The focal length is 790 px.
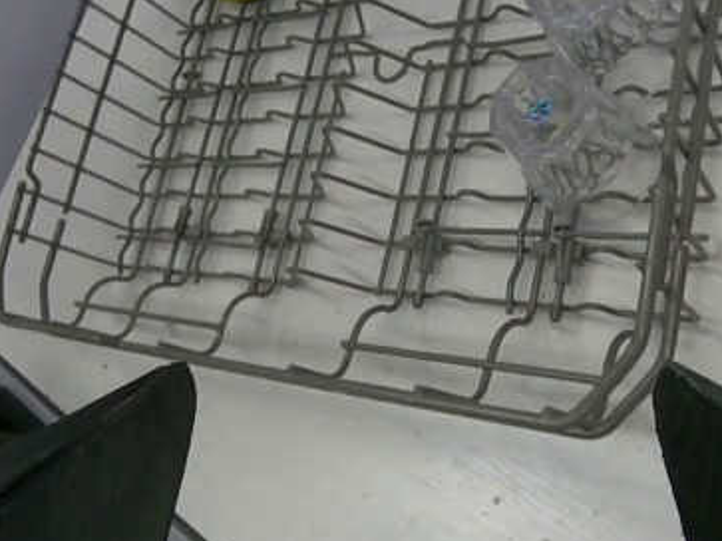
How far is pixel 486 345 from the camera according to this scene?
0.405m

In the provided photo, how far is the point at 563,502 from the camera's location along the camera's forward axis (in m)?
0.361

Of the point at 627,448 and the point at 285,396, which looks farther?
the point at 285,396

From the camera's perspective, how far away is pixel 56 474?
99 mm

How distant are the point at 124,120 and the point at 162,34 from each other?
7.8 centimetres

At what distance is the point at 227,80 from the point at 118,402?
19.55 inches

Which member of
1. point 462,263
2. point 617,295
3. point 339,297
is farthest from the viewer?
point 339,297

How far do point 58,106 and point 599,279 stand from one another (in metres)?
0.550

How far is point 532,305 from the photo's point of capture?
1.279 feet

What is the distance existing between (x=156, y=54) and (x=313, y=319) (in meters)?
0.304

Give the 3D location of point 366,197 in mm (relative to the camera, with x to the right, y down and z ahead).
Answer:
(4, -44, 480)

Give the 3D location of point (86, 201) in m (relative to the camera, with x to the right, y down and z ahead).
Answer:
(-0.224, -0.057, 0.660)

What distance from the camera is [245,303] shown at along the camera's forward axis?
51.8 centimetres

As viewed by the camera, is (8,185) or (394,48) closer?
(394,48)

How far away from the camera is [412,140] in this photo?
1.528ft

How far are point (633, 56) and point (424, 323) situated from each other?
0.179 m

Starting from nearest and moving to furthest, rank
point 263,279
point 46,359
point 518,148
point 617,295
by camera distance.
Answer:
point 518,148, point 617,295, point 263,279, point 46,359

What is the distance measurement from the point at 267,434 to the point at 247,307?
0.085 meters

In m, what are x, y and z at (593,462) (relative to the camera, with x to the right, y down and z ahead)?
(0.108, 0.089, 0.357)

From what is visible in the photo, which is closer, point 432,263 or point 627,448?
point 627,448

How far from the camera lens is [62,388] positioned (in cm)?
61.7

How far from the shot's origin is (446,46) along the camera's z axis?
47.3cm

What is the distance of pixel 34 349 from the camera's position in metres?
0.653
